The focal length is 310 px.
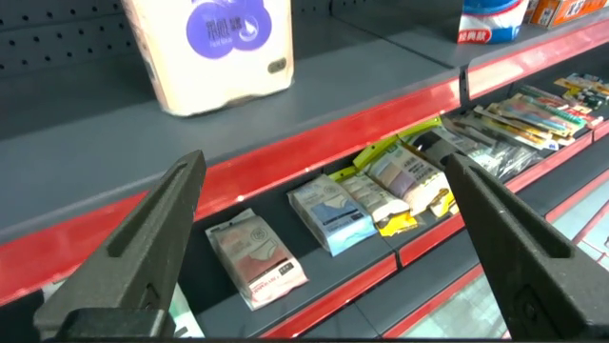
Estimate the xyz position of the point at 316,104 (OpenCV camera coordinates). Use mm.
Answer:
(14, -78, 348)

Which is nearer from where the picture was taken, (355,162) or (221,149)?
(221,149)

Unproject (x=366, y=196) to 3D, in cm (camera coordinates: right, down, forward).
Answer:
(15.2, 5.3, 75.9)

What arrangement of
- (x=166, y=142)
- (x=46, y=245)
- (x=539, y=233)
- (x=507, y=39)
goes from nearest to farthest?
(x=539, y=233) → (x=46, y=245) → (x=166, y=142) → (x=507, y=39)

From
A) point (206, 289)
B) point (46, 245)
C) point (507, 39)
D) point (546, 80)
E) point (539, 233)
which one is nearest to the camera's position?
point (539, 233)

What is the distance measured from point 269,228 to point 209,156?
17.36 inches

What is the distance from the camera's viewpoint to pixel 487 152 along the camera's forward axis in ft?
2.781

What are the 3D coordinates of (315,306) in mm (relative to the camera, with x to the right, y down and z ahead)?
(23, 259, 619)

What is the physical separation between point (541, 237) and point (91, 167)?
318mm

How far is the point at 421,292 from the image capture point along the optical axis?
1032 millimetres

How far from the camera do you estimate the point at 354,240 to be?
696mm

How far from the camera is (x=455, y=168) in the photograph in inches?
4.88

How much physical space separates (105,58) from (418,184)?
2.171 ft

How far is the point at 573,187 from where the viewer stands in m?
1.341

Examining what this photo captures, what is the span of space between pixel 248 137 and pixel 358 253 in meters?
0.468

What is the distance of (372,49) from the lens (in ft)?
1.548

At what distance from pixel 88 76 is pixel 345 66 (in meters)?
0.341

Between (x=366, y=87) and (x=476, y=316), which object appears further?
(x=476, y=316)

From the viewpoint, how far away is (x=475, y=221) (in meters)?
0.110

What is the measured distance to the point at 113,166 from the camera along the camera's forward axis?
0.910ft

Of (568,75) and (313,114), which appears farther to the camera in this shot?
(568,75)

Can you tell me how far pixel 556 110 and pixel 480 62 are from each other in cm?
88.1

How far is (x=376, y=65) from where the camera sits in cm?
42.4
